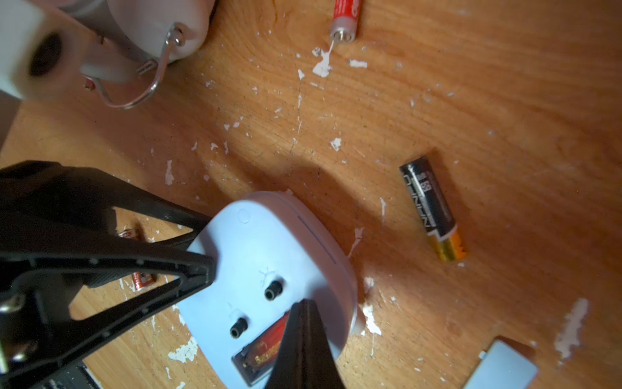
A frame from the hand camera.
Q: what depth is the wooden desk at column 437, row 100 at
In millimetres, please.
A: 112 millimetres
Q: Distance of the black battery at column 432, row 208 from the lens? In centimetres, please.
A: 10.4 centimetres
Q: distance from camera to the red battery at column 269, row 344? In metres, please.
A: 0.108 metres
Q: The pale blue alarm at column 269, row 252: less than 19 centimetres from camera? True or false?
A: True
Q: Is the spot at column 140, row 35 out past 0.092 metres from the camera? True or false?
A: True
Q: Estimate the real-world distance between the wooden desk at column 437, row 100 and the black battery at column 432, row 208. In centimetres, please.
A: 5.2 centimetres
